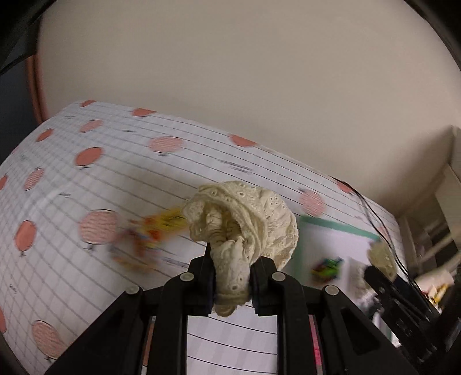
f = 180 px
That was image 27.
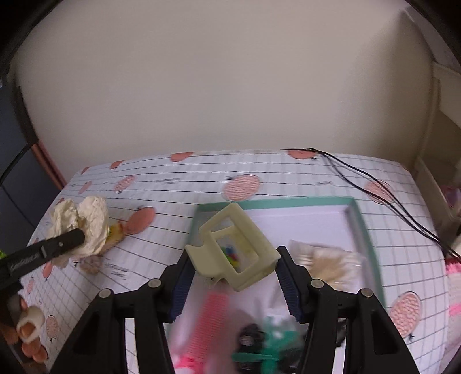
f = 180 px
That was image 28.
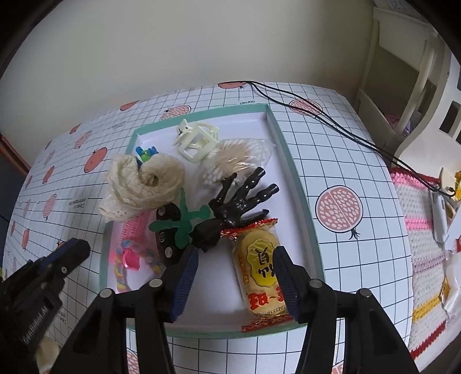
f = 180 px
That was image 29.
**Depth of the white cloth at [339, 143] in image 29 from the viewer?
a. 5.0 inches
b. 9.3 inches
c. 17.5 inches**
b. 9.3 inches

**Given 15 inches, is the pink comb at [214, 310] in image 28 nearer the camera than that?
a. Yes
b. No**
a. Yes

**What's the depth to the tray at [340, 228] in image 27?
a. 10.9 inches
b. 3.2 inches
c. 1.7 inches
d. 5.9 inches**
a. 10.9 inches

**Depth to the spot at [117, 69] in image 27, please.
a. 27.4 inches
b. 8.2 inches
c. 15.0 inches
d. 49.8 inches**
c. 15.0 inches

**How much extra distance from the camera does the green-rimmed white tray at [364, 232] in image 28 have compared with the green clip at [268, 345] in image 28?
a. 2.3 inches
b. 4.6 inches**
a. 2.3 inches

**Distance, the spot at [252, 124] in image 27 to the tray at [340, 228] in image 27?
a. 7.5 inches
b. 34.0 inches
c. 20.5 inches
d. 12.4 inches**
d. 12.4 inches

